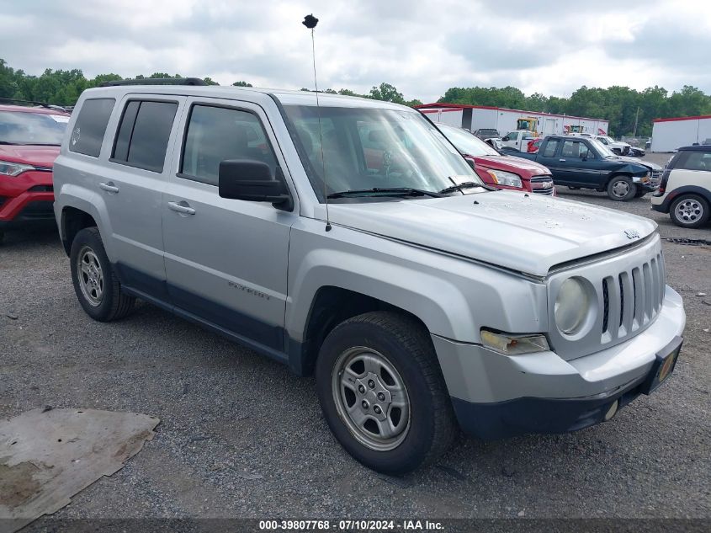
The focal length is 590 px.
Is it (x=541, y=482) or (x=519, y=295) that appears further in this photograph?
(x=541, y=482)

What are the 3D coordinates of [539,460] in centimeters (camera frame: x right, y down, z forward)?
(103, 108, 332)

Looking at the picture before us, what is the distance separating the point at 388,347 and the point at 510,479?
103 cm

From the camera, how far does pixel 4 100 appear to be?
9.92 m

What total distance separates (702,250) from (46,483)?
973 cm

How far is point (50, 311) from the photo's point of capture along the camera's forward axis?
220 inches

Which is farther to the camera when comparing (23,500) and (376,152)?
(376,152)

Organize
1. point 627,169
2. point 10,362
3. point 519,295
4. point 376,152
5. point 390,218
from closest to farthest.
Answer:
point 519,295 → point 390,218 → point 376,152 → point 10,362 → point 627,169

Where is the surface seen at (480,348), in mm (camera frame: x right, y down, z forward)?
(535, 351, 2545)

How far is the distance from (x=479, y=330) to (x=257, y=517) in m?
1.36

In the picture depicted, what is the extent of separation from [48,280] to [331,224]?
4.81 m

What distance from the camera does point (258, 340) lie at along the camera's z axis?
12.0 ft

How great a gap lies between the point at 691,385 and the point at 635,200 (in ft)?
44.7

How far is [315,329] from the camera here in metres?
3.36

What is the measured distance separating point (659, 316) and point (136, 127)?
3.84 m

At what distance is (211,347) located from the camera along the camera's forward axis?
15.8 feet

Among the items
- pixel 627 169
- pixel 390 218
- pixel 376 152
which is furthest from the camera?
pixel 627 169

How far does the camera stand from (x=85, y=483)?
300 cm

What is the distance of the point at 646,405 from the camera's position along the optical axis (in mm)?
3961

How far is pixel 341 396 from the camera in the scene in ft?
10.6

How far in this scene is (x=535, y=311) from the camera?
249cm

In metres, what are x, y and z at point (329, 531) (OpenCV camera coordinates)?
(-0.12, 1.21, 2.71)
